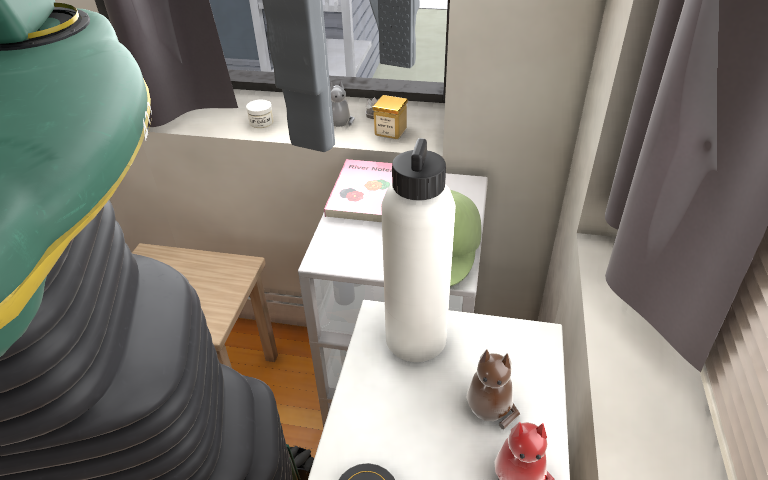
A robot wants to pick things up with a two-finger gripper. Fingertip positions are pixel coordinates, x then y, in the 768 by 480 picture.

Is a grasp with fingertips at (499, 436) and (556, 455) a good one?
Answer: Yes

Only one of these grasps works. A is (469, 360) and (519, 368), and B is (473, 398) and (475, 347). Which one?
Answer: A

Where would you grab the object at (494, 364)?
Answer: [[468, 368], [519, 378]]

